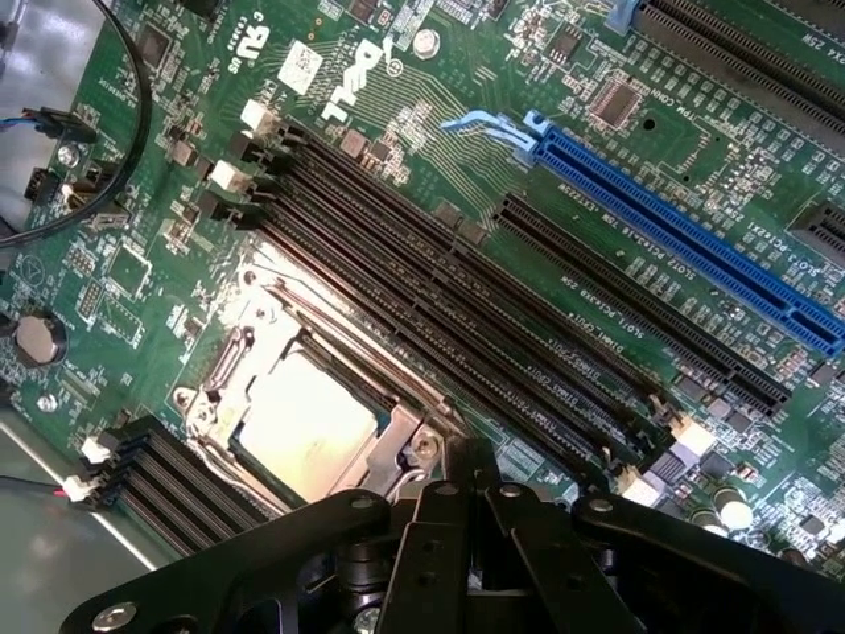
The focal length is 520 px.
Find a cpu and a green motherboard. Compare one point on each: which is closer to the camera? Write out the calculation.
Cpu: at (303, 425), depth ≈ 17.2 cm
Green motherboard: at (436, 79), depth ≈ 15.1 cm
Compare the depths: 15.1 < 17.2
Closer to the camera: green motherboard
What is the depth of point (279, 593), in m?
0.088
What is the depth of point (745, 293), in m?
0.128
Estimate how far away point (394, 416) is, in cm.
16.3
